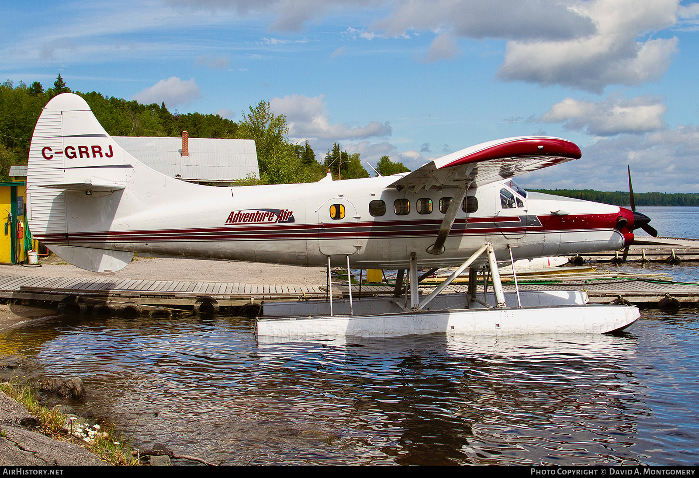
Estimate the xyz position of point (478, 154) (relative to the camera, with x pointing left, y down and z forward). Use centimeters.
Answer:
(-223, -146, 837)

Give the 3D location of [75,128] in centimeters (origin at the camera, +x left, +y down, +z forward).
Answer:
(581, -234, 1025)

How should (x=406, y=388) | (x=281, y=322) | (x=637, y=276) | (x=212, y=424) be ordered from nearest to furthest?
(x=212, y=424) → (x=406, y=388) → (x=281, y=322) → (x=637, y=276)

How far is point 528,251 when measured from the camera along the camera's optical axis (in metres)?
11.2

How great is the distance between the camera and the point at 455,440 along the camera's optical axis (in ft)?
19.6

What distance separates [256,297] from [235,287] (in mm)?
1845

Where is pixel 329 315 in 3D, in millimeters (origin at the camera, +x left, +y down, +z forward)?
(481, 1811, 11445)

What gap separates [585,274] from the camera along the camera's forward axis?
1911 centimetres

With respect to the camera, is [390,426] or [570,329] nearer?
[390,426]

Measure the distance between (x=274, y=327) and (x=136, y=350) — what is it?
2.79m

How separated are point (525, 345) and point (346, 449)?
5.68m

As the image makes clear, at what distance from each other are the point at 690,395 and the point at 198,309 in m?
11.2

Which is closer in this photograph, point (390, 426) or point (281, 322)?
point (390, 426)

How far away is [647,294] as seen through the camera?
14.5 m

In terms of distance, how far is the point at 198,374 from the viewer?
8.40 metres

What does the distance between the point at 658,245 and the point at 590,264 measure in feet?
26.7

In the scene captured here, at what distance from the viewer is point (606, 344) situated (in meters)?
10.3

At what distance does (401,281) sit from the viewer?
1263cm

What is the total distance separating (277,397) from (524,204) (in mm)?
7024

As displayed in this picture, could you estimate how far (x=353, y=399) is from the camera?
7.31m

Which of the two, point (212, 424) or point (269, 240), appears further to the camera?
point (269, 240)

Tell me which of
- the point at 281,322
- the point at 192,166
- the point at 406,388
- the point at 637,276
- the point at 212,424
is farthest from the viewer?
the point at 192,166

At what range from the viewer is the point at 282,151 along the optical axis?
1521 inches
